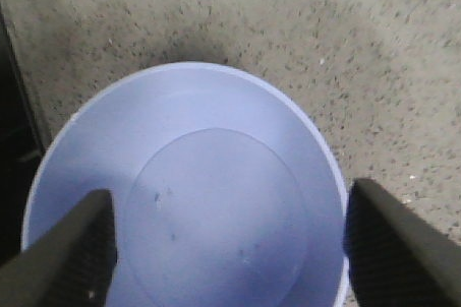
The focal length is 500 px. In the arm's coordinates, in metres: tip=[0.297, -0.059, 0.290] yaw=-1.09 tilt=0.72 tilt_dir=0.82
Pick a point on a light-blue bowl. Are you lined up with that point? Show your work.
Light-blue bowl: pixel (222, 176)
Going straight down, the gripper lands at: (311, 230)
Gap right in the image: about -0.051 m
Gap up in the image: about 0.031 m
Image right, in the arm's axes = (cos(yaw), sin(yaw)) = (cos(-1.09), sin(-1.09)) = (0.462, -0.887)
Image up, in the arm's axes = (-sin(yaw), cos(yaw)) = (0.887, 0.462)
Move = gap right * image right + gap up * image up = -0.051 * (0.462, -0.887) + 0.031 * (0.887, 0.462) = (0.004, 0.060) m
Goal = tip + move = (0.297, -0.059) + (0.004, 0.060) = (0.301, 0.001) m
Length of the move = sqrt(0.004^2 + 0.060^2) = 0.060 m
Lined up (within 0.02 m)? 0.060 >= 0.02, so no
